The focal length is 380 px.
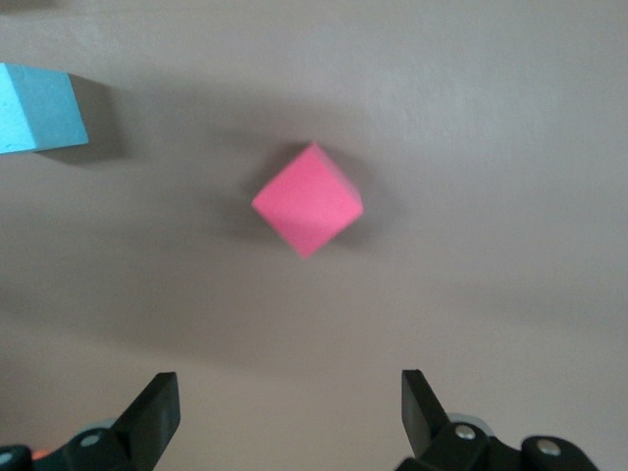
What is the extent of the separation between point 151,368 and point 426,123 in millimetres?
367

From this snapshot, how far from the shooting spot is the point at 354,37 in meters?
0.291

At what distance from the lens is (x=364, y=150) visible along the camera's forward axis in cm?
31.7

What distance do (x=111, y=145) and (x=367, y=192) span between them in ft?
0.750

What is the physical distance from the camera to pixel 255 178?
13.05 inches

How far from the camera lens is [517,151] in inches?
12.07

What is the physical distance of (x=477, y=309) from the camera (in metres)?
0.353

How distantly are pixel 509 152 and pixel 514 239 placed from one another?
0.076m

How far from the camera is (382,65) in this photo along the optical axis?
29.6 centimetres

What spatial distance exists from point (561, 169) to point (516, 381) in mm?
209

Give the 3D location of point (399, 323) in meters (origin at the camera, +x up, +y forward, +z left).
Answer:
(-0.083, 0.364, -0.080)

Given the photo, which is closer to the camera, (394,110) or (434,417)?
(434,417)

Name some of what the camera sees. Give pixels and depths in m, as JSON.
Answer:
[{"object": "red block", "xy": [308, 199], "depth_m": 0.267}]

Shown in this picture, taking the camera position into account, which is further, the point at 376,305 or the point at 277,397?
the point at 277,397

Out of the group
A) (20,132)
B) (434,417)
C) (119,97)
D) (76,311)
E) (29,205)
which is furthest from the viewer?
(76,311)

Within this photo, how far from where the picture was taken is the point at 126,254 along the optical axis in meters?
0.364

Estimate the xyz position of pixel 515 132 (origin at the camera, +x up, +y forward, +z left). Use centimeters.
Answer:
(8.3, 30.2, -16.0)

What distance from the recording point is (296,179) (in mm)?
263
